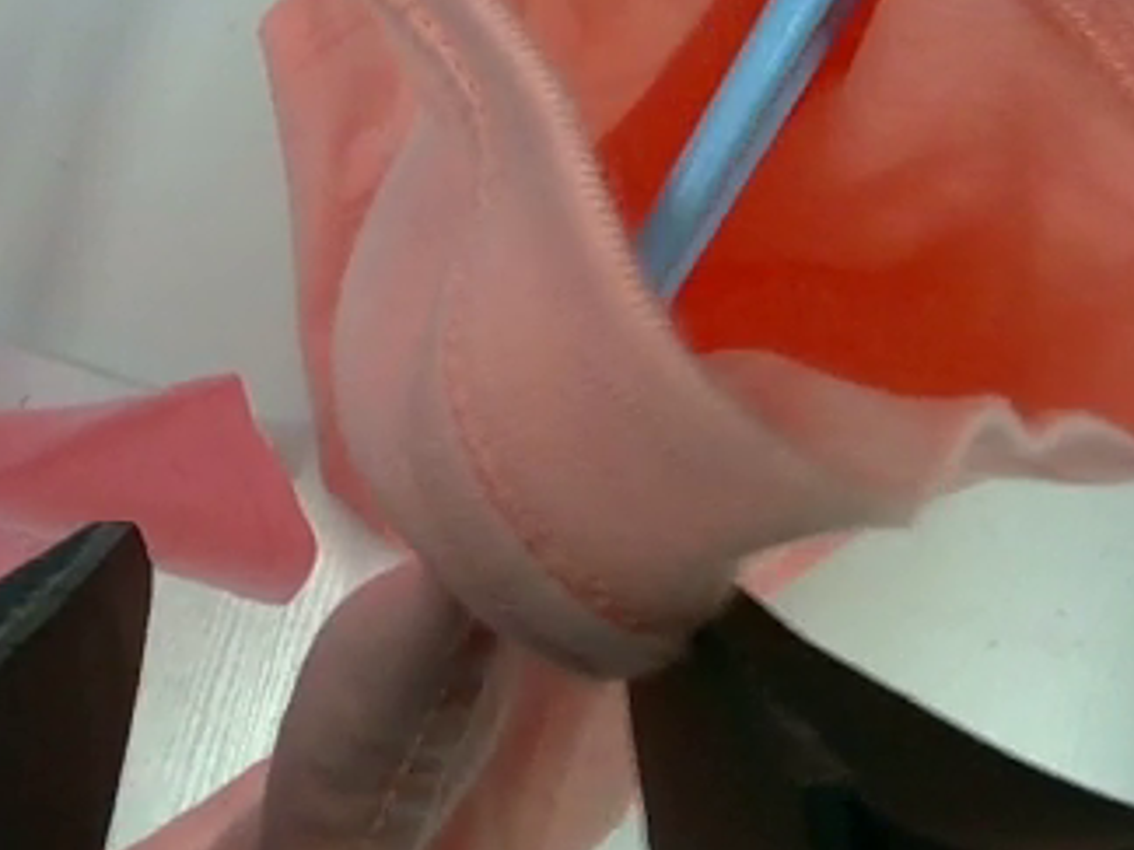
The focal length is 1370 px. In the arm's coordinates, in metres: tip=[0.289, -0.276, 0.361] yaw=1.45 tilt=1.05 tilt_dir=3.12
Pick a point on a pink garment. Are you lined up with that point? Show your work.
Pink garment: at (1058, 232)
Going straight down, the gripper lands at: (572, 598)
Error right in the image ≈ 0.086 m
Error up in the image ≈ 0.046 m
Image right, in the arm's axes = (cos(yaw), sin(yaw)) = (cos(1.45), sin(1.45)) = (0.121, 0.993)
Image up, in the arm's axes = (-sin(yaw), cos(yaw)) = (-0.993, 0.121)
Move = error right * image right + error up * image up = 0.086 * (0.121, 0.993) + 0.046 * (-0.993, 0.121) = (-0.035, 0.091) m
Goal = tip + move = (0.289, -0.276) + (-0.035, 0.091) = (0.254, -0.185) m
Length of the move = sqrt((-0.035)^2 + 0.091^2) = 0.097 m
Lined up (within 0.02 m)? 0.097 >= 0.02, so no
